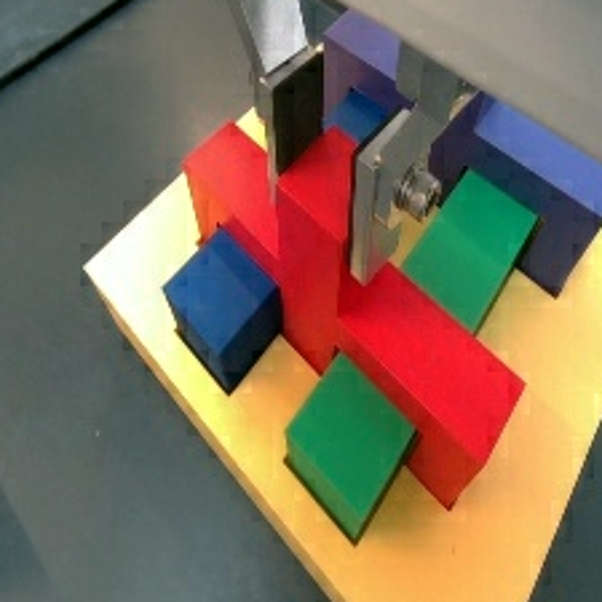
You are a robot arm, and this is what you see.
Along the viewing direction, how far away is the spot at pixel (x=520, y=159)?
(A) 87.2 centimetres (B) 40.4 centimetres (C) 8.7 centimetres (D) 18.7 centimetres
(D)
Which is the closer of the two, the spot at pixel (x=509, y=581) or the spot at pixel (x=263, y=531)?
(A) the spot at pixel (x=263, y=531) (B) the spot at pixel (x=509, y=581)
(B)
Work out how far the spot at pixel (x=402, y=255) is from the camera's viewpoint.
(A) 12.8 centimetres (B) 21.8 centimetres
(B)
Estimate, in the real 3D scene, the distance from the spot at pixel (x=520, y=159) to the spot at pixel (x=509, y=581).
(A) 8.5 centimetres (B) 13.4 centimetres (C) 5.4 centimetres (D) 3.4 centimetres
(B)
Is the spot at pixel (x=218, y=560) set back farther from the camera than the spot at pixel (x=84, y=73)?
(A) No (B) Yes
(A)
